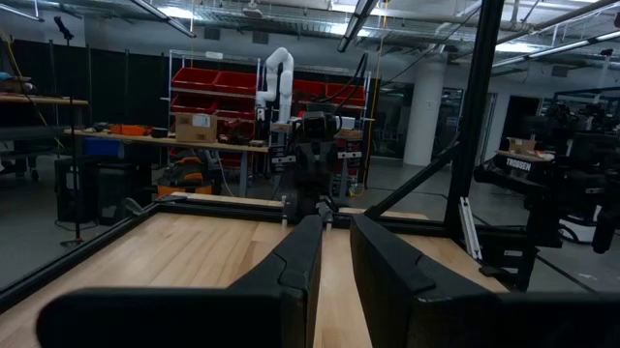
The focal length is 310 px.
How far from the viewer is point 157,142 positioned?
2762 millimetres

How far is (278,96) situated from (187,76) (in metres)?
1.377

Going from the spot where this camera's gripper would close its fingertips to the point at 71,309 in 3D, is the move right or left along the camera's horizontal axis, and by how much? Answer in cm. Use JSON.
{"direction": "left", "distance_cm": 3.6}

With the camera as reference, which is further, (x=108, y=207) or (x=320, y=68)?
(x=320, y=68)

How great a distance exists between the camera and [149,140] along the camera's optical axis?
2.760 m

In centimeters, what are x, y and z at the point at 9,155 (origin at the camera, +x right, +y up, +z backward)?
(-301.8, 22.2, -309.0)

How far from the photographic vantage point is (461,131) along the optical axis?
76.3cm

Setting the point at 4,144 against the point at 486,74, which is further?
the point at 4,144

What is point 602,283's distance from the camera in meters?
2.581

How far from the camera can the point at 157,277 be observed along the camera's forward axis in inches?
18.63

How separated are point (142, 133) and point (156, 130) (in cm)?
13.0

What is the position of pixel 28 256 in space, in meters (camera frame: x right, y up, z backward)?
(-1.942, -0.543, -2.122)

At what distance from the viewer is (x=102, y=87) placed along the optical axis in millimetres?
3645

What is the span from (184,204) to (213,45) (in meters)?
4.759

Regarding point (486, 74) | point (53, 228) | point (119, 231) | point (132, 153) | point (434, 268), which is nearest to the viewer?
point (434, 268)

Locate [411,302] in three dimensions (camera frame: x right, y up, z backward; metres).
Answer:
(0.019, -0.024, -0.060)

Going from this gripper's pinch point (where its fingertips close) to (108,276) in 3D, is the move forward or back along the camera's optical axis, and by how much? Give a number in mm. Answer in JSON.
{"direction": "forward", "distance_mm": 351}

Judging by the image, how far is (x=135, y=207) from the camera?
2.345 ft

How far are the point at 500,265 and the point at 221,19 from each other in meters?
5.096

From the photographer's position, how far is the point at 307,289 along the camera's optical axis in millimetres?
60

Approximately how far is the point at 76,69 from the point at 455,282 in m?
4.673

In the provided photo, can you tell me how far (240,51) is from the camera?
4.904 m

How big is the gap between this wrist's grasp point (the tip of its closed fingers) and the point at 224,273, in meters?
0.453

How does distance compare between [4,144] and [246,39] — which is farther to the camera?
[246,39]

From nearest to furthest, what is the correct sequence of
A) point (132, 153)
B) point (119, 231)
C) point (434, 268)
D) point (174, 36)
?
1. point (434, 268)
2. point (119, 231)
3. point (132, 153)
4. point (174, 36)

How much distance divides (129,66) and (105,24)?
172.1 cm

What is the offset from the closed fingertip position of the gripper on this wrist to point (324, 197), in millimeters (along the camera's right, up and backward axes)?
(19, -32, -683)
